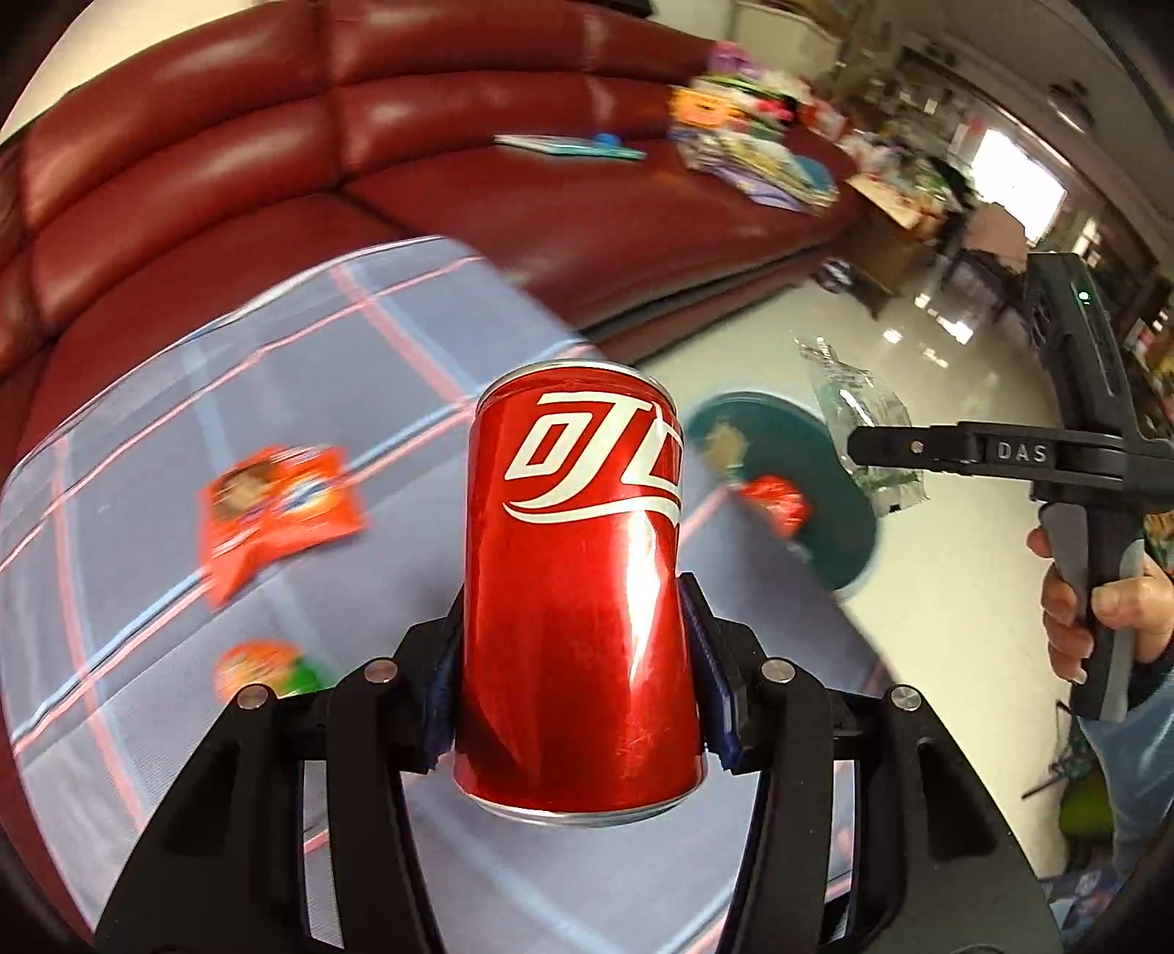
What gripper opening do I need for the red can @ (577, 588) (centimeters)? Use a full sentence.
To grasp the red can @ (577, 588), the gripper must open about 4.5 cm.

Camera-to-red sofa @ (294, 147) range (centimeters)? Use a full sentence.
Along the camera's viewing axis, the red sofa @ (294, 147) is 56.5 cm out.

The red can @ (577, 588) and the red sofa @ (294, 147): distance (centimeters)? Use a full sentence.
The 3D distance between the red can @ (577, 588) and the red sofa @ (294, 147) comes to 98.4 cm.

Compare the orange packet @ (283, 507) with the red can @ (577, 588): which one is closer to the camera? Use a full sentence.
Between the orange packet @ (283, 507) and the red can @ (577, 588), the lens is nearest to the red can.

